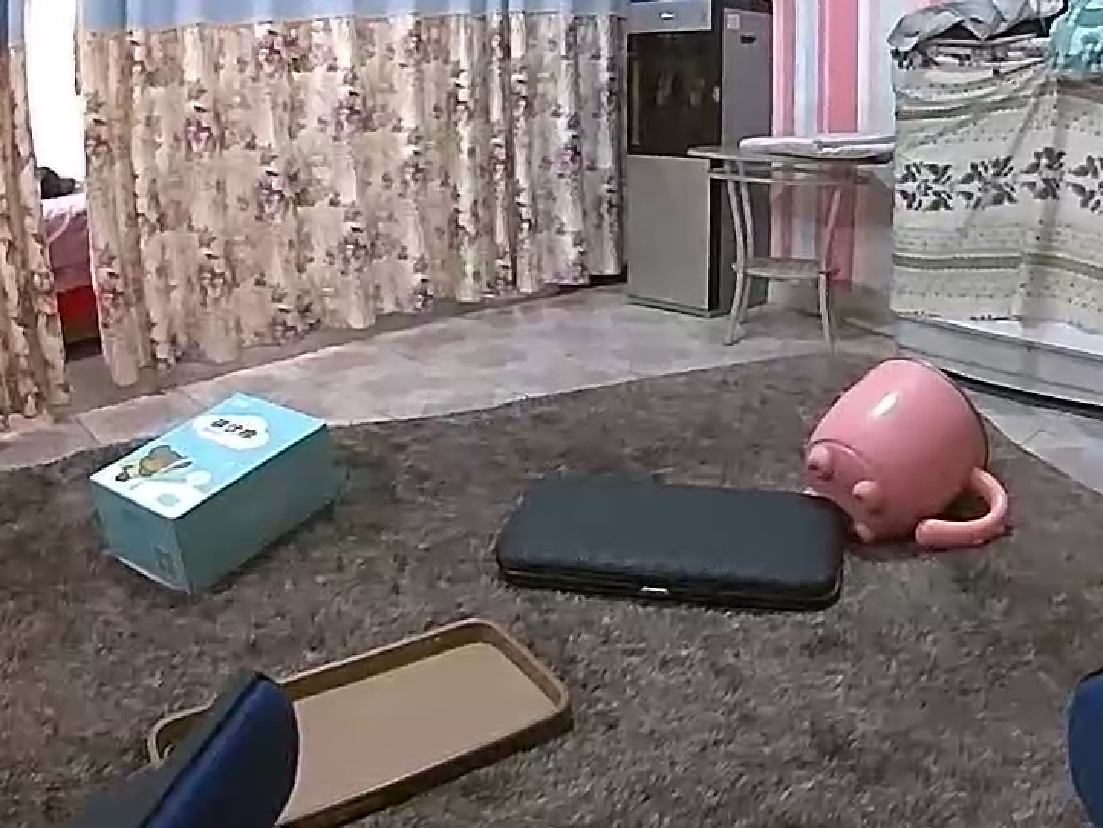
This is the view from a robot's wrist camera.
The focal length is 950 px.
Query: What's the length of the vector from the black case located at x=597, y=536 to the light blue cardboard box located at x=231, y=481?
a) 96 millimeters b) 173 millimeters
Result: b
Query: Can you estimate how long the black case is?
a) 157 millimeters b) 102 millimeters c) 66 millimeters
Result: a
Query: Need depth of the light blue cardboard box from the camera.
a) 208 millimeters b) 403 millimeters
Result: b
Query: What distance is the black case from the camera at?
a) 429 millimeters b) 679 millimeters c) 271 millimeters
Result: a
